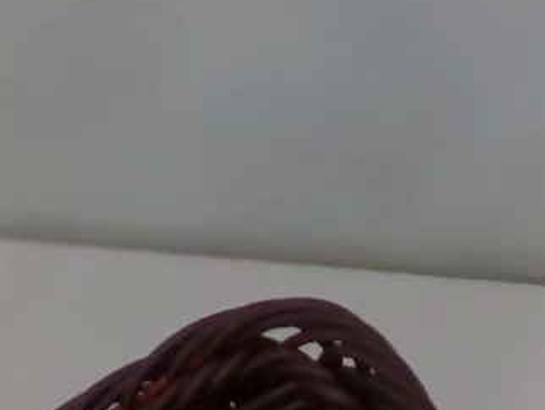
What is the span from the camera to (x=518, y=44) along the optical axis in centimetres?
34.4

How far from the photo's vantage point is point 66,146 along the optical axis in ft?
1.482

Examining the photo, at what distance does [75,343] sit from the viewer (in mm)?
464

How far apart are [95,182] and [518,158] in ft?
0.628

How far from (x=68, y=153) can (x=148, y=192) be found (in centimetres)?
3.8

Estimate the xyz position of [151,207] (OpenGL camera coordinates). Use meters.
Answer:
(-0.055, -0.001, -0.473)

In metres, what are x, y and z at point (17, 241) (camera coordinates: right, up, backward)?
(-0.127, -0.018, -0.520)

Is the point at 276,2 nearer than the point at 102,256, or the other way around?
the point at 276,2

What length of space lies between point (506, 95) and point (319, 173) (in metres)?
0.092

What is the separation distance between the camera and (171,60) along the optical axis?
0.391 metres

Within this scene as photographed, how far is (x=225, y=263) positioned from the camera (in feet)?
1.539

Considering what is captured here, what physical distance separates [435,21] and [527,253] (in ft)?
0.426

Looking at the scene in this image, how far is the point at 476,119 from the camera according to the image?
0.376 m

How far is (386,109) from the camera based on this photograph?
1.255ft

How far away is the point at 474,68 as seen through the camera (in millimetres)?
357

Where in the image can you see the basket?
(276, 334)
